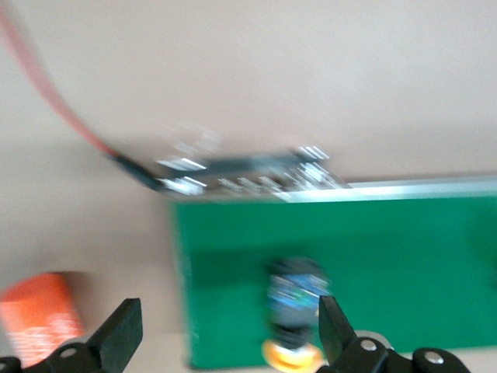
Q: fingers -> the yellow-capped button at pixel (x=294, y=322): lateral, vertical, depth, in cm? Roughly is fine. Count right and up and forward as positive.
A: [+4, -5, +7]
